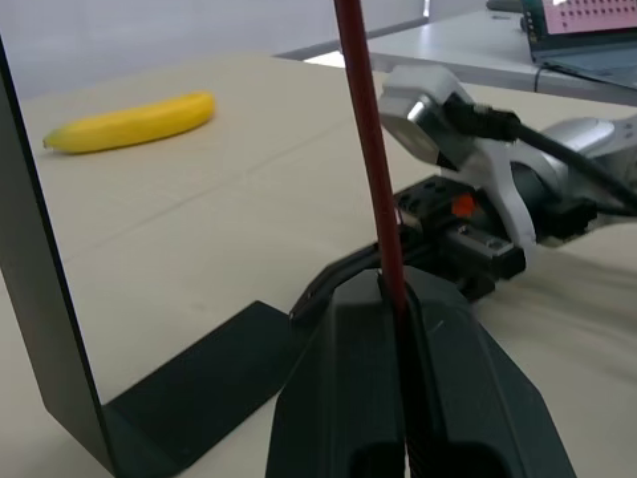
The distance between the camera and the point at (x=422, y=146) comes out to 24 cm.
In this image, the depth of the strap at pixel (x=364, y=130) is roughly 7 cm.
The z-distance from the camera to the point at (x=236, y=166) is 50 cm.
Looking through the camera, the point at (x=185, y=138) is about 58 cm away.
The 3D distance between the strap at pixel (x=364, y=130) and the point at (x=185, y=138) comes to 54 cm.
Comparing how far the point at (x=24, y=312) and the point at (x=317, y=345) are from the camera, the farther is the point at (x=24, y=312).
